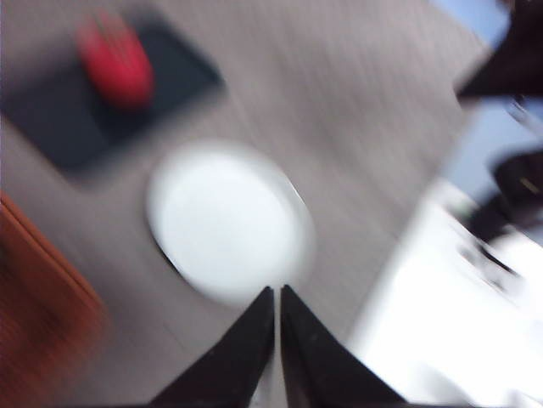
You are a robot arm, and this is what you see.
the plate at [230, 221] camera range: 475 mm
